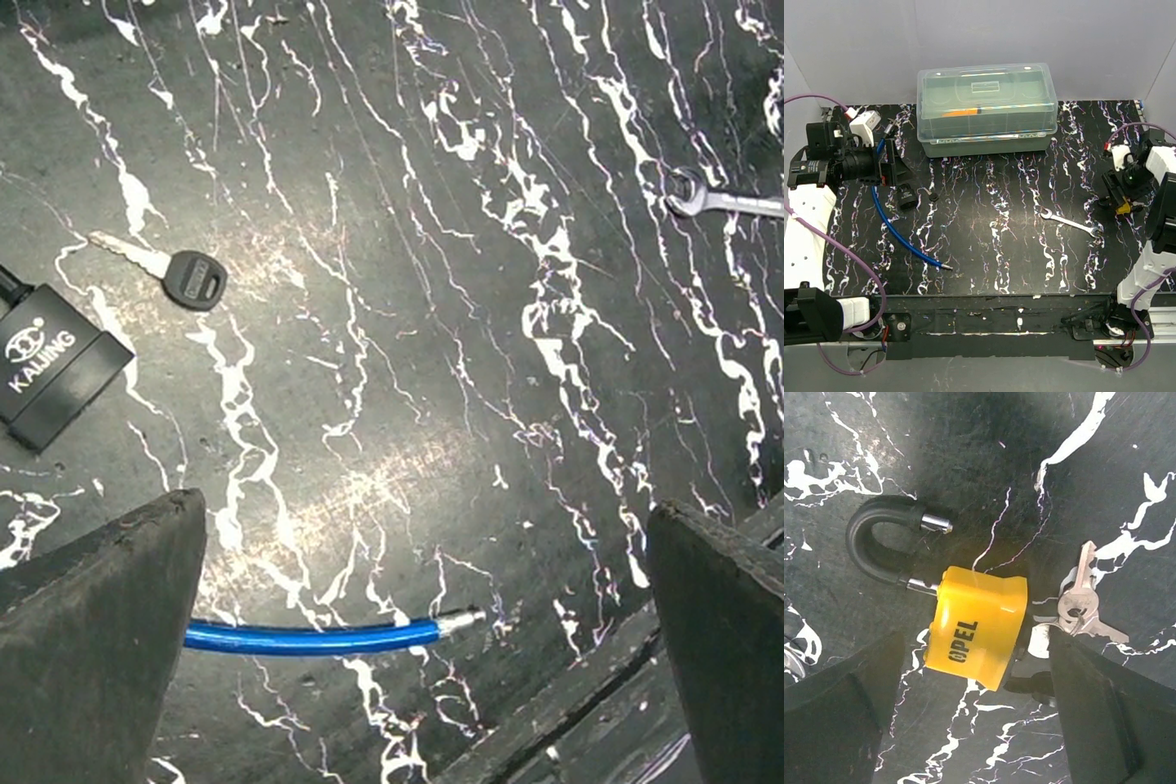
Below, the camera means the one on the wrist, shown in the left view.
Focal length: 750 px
Input: How far forward until the jaws are level with the black padlock at pixel (40, 366)?
Output: About 13.0cm along the axis.
Input: How should I move, left or right, to get my gripper in line with the black padlock at pixel (40, 366)?
Output: For the black padlock at pixel (40, 366), it's left.
